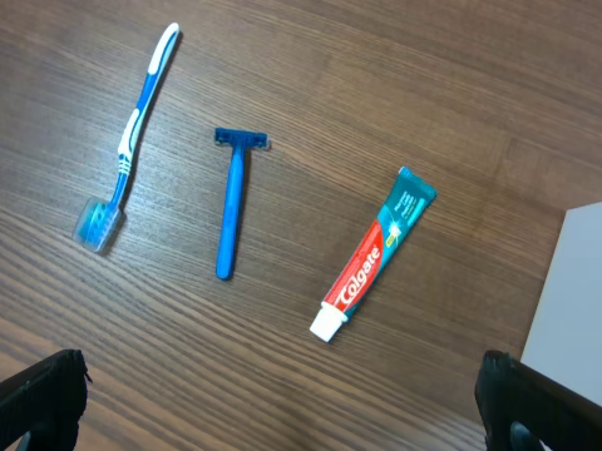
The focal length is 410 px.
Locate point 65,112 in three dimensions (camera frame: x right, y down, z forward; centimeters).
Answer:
(-18.3, -8.8, 30.8)

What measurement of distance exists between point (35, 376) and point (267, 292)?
22.9cm

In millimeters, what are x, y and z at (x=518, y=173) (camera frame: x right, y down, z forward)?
(177, -43, 339)

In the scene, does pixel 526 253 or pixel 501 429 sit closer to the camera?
pixel 501 429

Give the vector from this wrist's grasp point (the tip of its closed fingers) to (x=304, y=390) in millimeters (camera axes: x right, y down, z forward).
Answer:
(7, 85, 199)

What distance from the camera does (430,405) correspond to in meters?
0.302

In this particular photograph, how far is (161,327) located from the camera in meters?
0.290

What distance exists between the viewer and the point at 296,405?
0.957 ft

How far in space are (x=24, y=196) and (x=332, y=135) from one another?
240mm

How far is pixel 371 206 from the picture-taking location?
0.321 m

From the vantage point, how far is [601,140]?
35.2 cm

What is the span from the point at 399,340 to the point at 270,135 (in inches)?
7.30

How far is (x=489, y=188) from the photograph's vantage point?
33.4 centimetres

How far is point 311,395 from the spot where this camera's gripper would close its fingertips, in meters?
0.218

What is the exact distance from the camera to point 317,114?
0.329 m

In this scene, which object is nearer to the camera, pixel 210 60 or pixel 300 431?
pixel 300 431

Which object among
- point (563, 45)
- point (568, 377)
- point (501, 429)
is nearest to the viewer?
point (501, 429)

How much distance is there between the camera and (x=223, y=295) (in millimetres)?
299

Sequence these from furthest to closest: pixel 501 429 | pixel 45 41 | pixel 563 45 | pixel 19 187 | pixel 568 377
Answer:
pixel 563 45 > pixel 45 41 > pixel 19 187 > pixel 568 377 > pixel 501 429

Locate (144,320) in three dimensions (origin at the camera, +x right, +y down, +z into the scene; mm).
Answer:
(-113, 69, 290)

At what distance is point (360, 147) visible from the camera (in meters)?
0.328

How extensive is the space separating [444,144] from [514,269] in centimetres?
11.4

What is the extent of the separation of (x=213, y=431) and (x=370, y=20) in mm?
349

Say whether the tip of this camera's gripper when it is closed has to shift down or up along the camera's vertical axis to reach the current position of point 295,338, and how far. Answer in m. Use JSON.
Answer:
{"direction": "down", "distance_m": 0.049}

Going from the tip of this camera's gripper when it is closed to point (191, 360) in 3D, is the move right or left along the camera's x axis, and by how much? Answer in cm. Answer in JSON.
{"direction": "left", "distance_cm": 7.4}

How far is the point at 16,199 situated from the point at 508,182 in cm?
38.3
